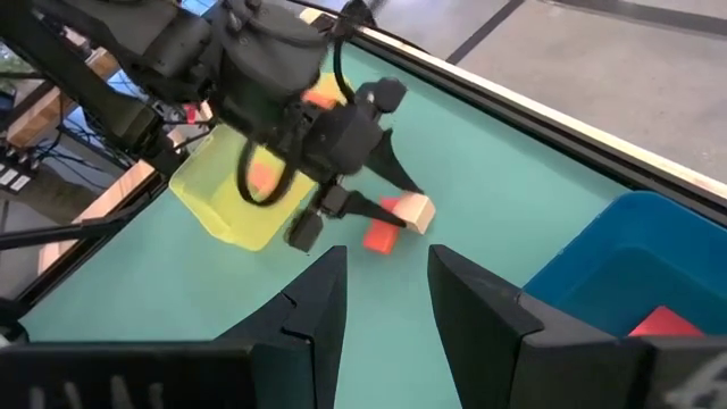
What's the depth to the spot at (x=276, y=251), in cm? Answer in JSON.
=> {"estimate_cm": 46.8}
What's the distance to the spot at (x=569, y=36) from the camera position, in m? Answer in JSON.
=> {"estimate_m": 1.543}
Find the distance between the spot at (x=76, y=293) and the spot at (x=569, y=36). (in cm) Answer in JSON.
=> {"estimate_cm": 184.9}
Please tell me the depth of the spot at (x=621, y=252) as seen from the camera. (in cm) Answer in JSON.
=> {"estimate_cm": 29.7}
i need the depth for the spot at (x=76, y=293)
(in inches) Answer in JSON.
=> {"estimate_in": 24.3}
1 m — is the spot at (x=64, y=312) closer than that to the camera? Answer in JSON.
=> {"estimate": true}
